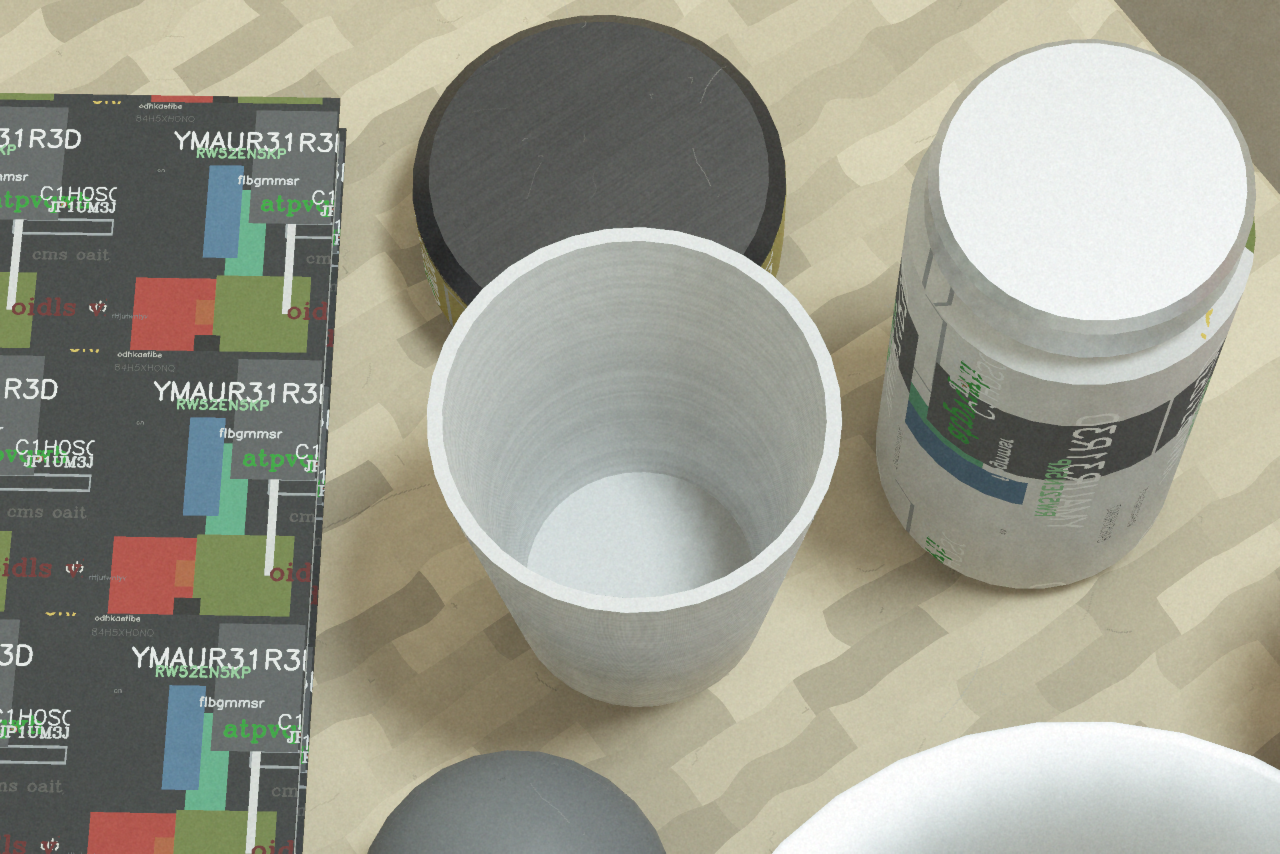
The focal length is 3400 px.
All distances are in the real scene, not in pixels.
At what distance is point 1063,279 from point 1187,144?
3.7 centimetres

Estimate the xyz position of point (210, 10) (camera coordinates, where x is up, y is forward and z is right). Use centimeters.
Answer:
(10.1, 82.4, -10.4)

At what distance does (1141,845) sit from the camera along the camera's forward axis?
733mm

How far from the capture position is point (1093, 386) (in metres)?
0.65

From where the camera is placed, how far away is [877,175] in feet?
2.64

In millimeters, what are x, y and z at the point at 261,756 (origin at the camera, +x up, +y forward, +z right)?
(-71, 737, -82)

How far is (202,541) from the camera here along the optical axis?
2.477 feet

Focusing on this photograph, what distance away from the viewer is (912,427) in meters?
0.71

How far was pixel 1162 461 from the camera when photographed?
711 mm

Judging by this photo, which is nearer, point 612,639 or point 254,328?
point 612,639

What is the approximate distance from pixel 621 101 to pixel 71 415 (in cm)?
14.3

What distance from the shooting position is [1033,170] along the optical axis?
2.110 ft

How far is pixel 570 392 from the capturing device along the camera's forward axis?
0.73 m

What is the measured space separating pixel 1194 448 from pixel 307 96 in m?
0.23

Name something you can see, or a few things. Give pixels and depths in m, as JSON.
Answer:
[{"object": "jar", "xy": [1060, 309], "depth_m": 0.633}, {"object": "can", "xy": [592, 151], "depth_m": 0.769}]

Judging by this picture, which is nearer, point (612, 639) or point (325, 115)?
point (612, 639)

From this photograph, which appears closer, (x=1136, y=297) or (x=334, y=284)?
(x=1136, y=297)

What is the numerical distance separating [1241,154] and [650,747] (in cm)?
19.9
